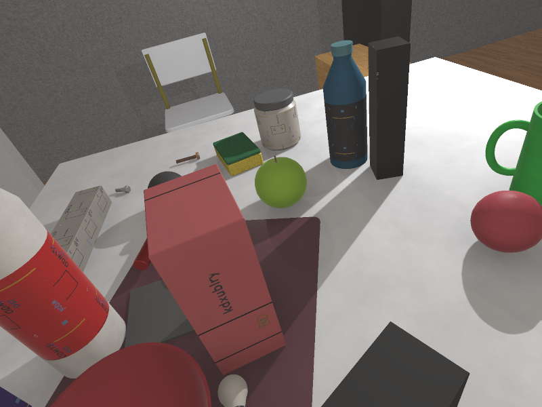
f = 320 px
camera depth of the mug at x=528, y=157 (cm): 37.5
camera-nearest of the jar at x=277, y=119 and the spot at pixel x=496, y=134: spot at pixel x=496, y=134
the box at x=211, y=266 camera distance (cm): 23.0
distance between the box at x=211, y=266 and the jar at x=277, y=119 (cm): 41.9
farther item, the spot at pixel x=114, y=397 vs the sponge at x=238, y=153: sponge at x=238, y=153
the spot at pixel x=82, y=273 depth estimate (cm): 32.4
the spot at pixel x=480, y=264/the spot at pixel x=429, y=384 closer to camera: spot at pixel x=429, y=384
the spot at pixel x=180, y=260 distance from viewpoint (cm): 21.8
